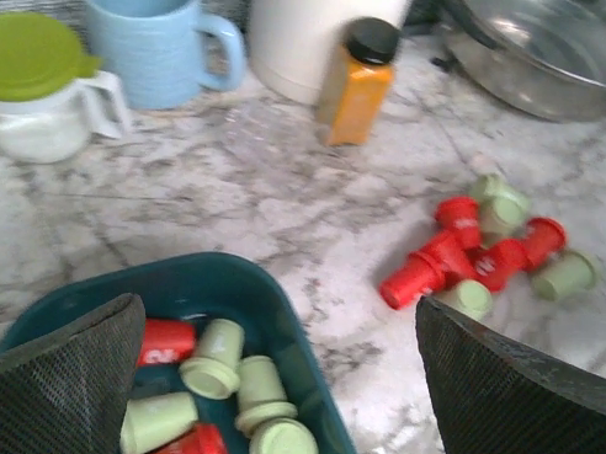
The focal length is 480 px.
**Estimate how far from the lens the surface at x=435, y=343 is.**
130 millimeters

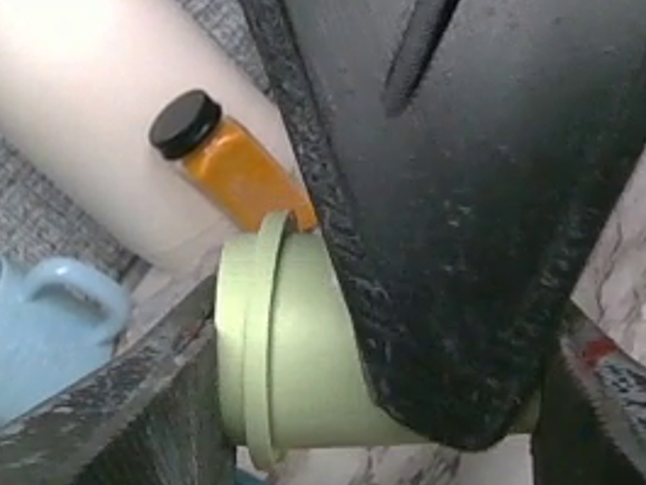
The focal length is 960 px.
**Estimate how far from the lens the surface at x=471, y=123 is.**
93 millimeters

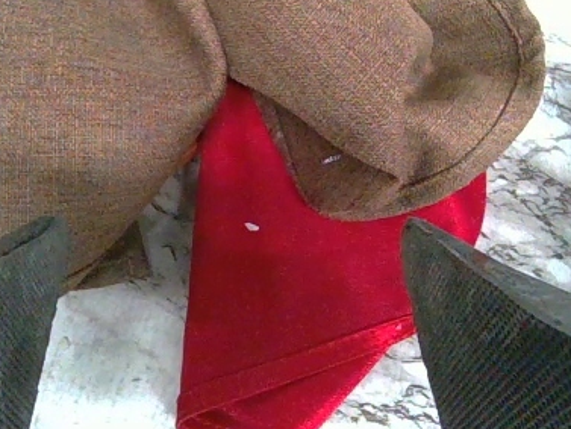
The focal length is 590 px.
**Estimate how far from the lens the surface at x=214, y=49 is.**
186 millimeters

